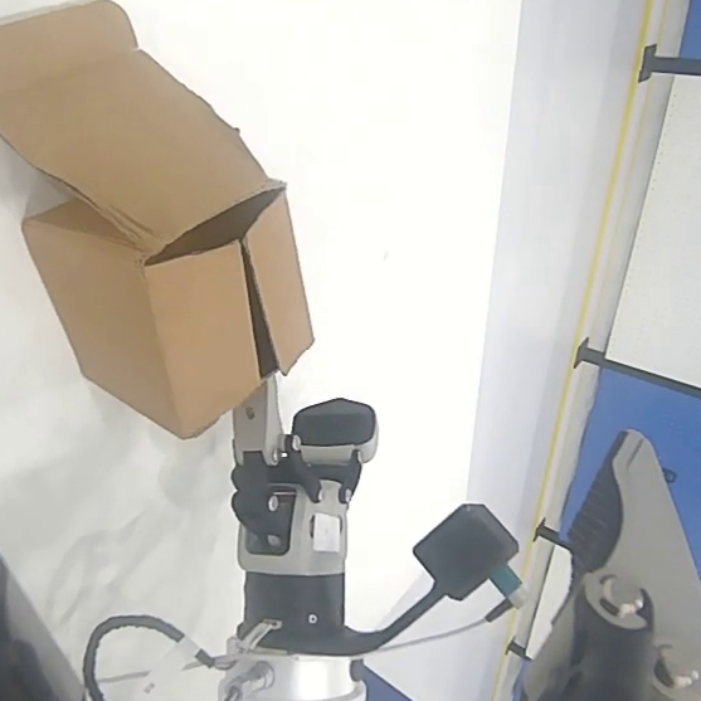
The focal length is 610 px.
<question>Would you say the cardboard seen at 169,269 is wider than 6 centimeters? Answer yes or no.</question>
<answer>yes</answer>
<question>What would the cardboard seen at 169,269 measure tip to tip? Reply in plain English.</question>
<answer>Maybe 16.6 centimeters.</answer>
